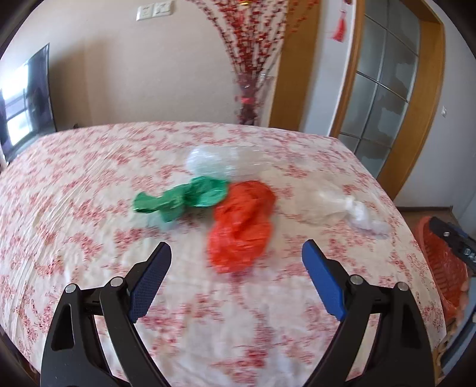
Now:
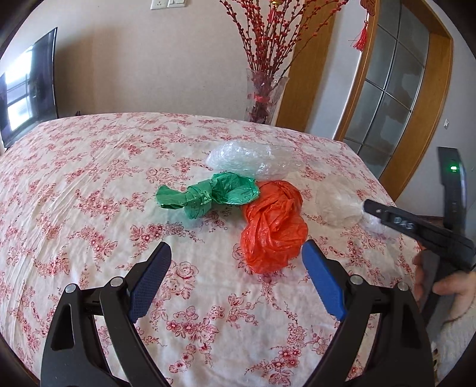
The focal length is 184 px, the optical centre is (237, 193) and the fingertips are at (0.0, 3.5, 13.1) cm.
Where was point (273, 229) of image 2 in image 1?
[235, 229]
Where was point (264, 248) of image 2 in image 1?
[227, 247]
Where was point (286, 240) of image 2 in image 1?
[248, 240]
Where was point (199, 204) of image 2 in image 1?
[170, 208]
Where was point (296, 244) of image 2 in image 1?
[259, 243]
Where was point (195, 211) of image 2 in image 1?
[168, 215]
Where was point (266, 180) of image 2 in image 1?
[238, 181]
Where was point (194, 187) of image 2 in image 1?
[168, 192]
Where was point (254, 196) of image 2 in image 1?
[222, 197]
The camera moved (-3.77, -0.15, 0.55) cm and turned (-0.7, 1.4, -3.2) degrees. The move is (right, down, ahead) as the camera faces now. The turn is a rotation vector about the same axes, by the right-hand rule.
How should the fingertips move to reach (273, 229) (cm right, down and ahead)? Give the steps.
Match in image 1: (235, 229)
Lens distortion: small
Without the rotation = (235, 229) rotated by (0.7, -1.4, 3.2) degrees = (229, 226)
Disparity in x = 229 - 273 = -44 px
Pixels from centre = 229 - 237 = -8 px
Depth = (focal length · move right - pixels from centre · move ahead) / disparity = (184 · (-3.77) - (-8) · 0.55) / (-44) = (-693.68 - (-4.4)) / (-44) = -689.28 / (-44) = 15.7 cm
Right of the camera ≈ 3.2 cm
Down from the camera ≈ 3.2 cm
From the fingertips = (right, down, depth) - fingertips = (3.2, 3.2, 15.7) - (0.0, 3.5, 13.1) = (3.2, -0.3, 2.6) cm
Would the fingertips close on that exact spot? no
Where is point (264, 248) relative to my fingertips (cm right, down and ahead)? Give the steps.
Match in image 1: (227, 247)
Lens distortion: small
Without the rotation = (227, 247) rotated by (0.7, -1.4, 3.2) degrees = (220, 244)
Disparity in x = 220 - 264 = -44 px
Pixels from centre = 220 - 237 = -17 px
Depth = (focal length · move right - pixels from centre · move ahead) / disparity = (184 · (-3.77) - (-17) · 0.55) / (-44) = (-693.68 - (-9.35)) / (-44) = -684.33 / (-44) = 15.6 cm
Right of the camera ≈ 2.4 cm
Down from the camera ≈ 4.8 cm
From the fingertips = (right, down, depth) - fingertips = (2.4, 4.8, 15.6) - (0.0, 3.5, 13.1) = (2.4, 1.3, 2.5) cm
Would the fingertips close on that exact spot? no
